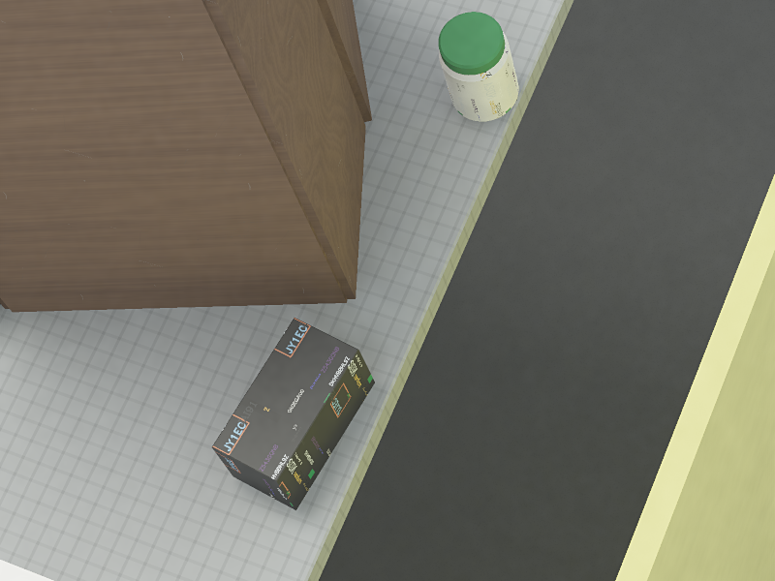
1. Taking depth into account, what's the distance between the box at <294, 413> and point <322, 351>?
0.2 feet
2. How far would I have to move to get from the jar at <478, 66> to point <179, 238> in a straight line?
1.0 feet
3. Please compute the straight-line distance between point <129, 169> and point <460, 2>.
1.4 feet
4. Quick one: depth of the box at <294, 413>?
5.6 feet
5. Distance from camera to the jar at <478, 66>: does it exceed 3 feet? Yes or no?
Yes
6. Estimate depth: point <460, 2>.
6.3 feet
